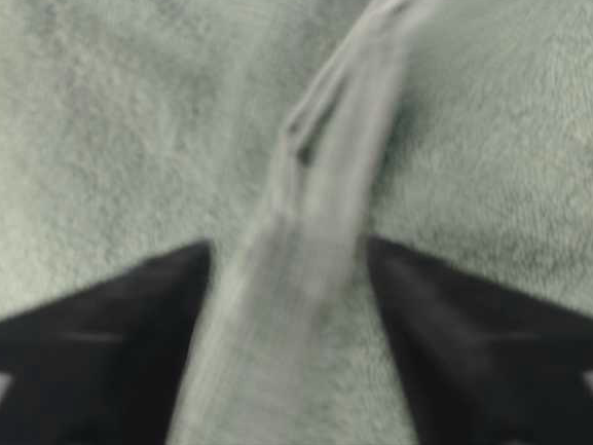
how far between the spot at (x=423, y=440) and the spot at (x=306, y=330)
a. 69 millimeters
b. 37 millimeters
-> a
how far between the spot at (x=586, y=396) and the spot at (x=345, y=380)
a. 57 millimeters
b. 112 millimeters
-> b
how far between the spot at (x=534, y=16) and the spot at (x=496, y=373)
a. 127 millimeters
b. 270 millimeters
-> a
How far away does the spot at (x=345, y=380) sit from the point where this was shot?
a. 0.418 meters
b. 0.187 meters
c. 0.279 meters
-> b
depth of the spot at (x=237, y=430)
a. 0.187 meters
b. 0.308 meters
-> a
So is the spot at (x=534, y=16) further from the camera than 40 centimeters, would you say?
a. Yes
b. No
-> b
